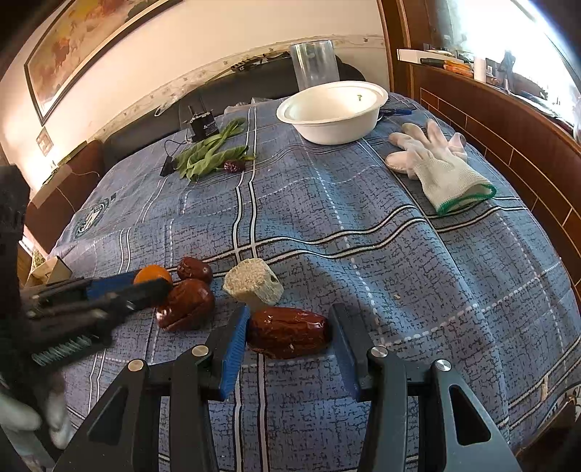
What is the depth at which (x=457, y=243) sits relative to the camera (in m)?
0.132

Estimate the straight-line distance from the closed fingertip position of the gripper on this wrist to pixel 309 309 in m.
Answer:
0.013

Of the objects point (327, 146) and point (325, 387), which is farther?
point (327, 146)

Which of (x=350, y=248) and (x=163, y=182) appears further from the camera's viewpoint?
(x=163, y=182)

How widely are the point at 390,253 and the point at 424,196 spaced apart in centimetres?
7.7

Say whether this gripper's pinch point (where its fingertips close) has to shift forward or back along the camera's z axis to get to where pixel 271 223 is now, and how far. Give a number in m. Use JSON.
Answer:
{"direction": "forward", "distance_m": 0.052}

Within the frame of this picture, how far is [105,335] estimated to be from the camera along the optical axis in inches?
2.84

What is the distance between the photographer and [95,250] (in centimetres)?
22.5

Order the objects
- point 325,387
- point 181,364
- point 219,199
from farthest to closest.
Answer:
point 219,199
point 325,387
point 181,364

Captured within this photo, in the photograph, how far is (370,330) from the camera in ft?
0.362

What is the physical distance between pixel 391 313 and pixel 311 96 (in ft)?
1.043

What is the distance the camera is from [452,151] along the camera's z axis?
0.164 m

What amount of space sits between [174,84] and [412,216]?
1646mm

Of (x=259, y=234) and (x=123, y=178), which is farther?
(x=123, y=178)

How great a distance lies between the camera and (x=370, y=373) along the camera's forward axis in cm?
6.5

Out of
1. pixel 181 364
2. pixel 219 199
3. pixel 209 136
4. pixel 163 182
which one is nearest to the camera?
pixel 181 364

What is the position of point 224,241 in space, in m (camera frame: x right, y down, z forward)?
(-0.050, -0.007, 0.173)

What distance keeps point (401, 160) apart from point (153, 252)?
25.9 cm

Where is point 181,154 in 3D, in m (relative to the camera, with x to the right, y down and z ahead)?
(-0.184, -0.169, 0.334)

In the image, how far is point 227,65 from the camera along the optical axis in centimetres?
99.4

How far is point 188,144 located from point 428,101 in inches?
33.35

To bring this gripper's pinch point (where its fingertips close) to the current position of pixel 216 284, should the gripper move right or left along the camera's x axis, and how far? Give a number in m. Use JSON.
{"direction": "left", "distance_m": 0.054}

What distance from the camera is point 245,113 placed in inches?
17.72

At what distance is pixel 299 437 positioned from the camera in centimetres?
8.4

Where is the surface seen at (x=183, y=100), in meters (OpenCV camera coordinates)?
(-0.605, -0.883, 0.991)

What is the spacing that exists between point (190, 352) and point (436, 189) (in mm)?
205

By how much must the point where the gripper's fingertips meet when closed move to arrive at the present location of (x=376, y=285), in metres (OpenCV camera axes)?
(0.055, -0.015, 0.001)
